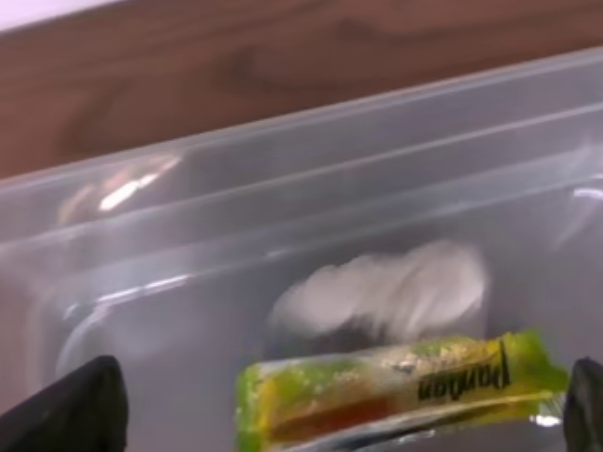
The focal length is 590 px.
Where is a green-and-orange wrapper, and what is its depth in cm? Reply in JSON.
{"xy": [396, 395], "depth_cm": 23.6}
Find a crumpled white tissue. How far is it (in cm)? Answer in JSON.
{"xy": [380, 290], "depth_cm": 26.1}
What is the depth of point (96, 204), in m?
0.195
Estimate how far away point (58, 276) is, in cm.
23.5
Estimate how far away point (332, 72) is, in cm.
34.0
